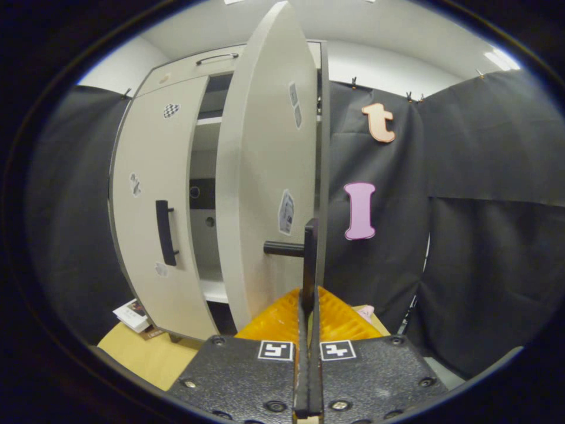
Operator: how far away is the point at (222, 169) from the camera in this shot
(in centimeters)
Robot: 10.1
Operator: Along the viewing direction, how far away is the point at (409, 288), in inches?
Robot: 36.3
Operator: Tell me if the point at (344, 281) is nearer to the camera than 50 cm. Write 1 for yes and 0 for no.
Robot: 0
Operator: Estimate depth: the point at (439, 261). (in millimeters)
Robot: 753
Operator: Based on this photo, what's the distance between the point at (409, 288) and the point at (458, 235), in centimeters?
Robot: 52.3
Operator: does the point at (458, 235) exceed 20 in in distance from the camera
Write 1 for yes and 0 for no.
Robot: 1
